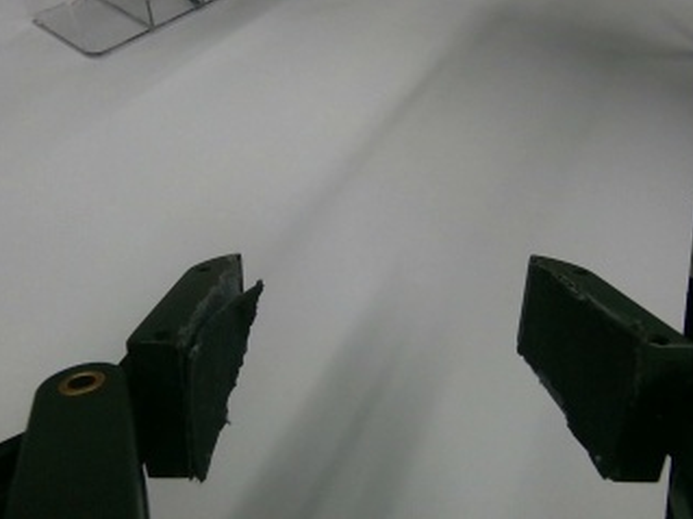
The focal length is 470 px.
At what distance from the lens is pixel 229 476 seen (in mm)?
155

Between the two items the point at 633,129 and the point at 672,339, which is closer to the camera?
the point at 672,339

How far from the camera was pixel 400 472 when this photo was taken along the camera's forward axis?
16.3 cm

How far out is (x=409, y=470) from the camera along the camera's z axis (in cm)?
16.4

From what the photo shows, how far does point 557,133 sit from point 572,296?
226mm

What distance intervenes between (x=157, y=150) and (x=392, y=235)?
122 millimetres

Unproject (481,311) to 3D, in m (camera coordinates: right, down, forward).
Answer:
(0.058, 0.022, 0.203)

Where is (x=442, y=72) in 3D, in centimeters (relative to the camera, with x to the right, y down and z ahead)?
(6.0, -11.8, 29.7)

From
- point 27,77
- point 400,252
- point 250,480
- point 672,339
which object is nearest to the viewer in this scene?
point 672,339

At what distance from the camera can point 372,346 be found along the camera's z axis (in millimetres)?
188

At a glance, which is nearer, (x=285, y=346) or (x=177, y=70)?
(x=285, y=346)

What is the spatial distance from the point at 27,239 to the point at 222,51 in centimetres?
15.8

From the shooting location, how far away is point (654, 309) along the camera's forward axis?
0.706 feet

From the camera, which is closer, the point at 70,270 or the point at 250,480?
the point at 250,480

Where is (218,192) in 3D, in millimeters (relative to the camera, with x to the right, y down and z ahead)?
(-60, -32, 222)

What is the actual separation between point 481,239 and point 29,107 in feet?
0.773

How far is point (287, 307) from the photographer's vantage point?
0.193 m

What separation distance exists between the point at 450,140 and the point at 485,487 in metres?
0.176

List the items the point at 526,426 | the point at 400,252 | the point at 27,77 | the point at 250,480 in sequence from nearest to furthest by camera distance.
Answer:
the point at 250,480 → the point at 526,426 → the point at 400,252 → the point at 27,77

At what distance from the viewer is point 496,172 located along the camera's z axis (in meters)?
0.253

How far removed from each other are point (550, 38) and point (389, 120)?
165 mm

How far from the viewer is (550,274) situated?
3.62 inches

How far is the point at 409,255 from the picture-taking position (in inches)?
8.48
